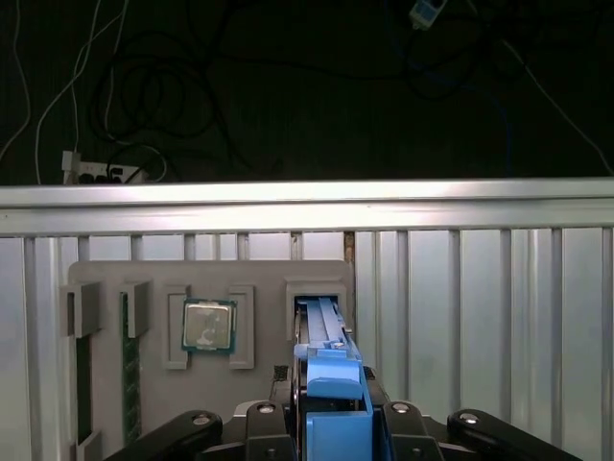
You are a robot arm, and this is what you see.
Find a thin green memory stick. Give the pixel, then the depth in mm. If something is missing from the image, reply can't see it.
x=126, y=365, 255 mm
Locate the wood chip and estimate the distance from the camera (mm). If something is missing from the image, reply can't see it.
can't see it
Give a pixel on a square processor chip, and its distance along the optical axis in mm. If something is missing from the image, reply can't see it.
x=207, y=325, 263 mm
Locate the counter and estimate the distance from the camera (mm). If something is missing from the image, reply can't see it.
x=480, y=316, 288 mm
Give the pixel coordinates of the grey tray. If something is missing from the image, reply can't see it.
x=269, y=274
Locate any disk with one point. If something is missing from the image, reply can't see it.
can't see it
